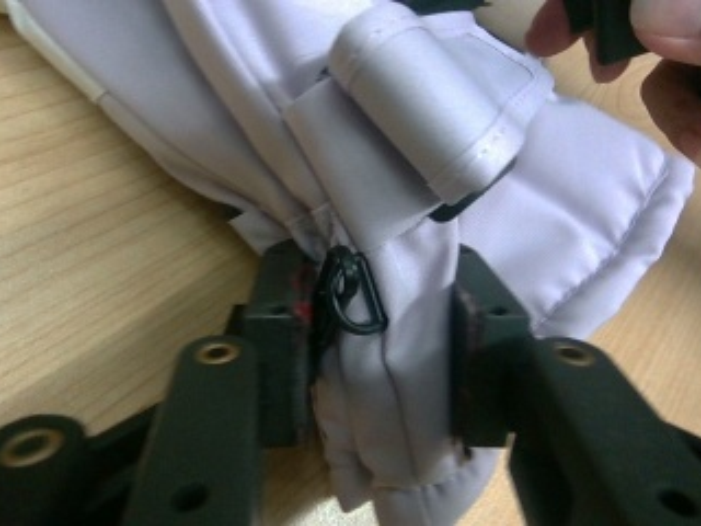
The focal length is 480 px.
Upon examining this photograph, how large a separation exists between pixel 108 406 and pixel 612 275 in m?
0.17

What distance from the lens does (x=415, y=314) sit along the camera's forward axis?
89 mm

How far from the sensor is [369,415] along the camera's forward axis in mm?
88

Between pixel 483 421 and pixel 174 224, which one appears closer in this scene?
pixel 483 421

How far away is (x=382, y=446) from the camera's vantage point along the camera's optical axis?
8.9cm

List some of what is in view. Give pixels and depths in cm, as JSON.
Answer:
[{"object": "small black clip", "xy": [351, 294], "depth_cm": 8.7}]

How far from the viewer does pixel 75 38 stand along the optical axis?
9.3cm

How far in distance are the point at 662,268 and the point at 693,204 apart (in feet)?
0.20

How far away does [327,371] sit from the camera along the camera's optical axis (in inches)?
3.52

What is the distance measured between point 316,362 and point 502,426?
3.4 centimetres

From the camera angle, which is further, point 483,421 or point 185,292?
point 185,292

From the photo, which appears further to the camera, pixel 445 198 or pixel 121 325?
pixel 121 325

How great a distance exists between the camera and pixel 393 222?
84 millimetres

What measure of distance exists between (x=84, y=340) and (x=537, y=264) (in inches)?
5.44

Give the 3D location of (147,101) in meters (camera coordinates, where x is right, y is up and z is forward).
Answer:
(-0.041, 0.033, 0.093)

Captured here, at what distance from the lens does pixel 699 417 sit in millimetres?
179

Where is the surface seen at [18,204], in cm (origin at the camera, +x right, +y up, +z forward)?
(-7.3, 1.3, 10.0)

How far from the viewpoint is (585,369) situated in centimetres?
7.0
